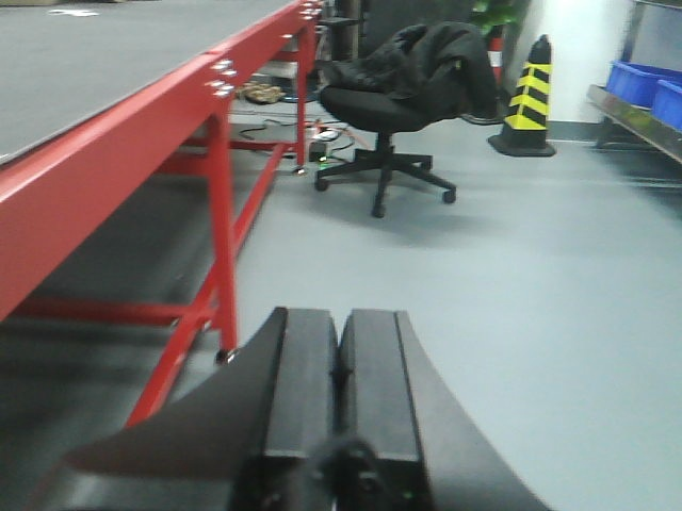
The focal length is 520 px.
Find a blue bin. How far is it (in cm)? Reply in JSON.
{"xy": [666, 109], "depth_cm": 237.3}
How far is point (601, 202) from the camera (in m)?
2.411
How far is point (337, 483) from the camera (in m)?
0.078
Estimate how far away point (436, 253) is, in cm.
194.1
